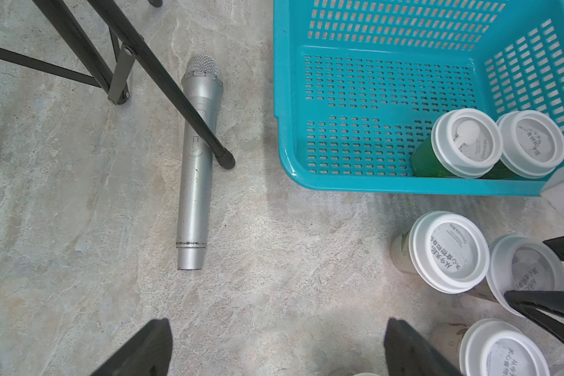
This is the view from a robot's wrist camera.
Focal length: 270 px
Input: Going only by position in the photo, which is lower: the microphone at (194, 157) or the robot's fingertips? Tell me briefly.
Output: The robot's fingertips are lower in the photo.
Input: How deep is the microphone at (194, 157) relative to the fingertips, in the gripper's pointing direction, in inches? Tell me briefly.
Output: It's 8.2 inches.
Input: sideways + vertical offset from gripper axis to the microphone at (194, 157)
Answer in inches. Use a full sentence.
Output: The gripper should go 3.7 inches to the left and 1.1 inches down.
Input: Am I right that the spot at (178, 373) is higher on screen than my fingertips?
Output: No.
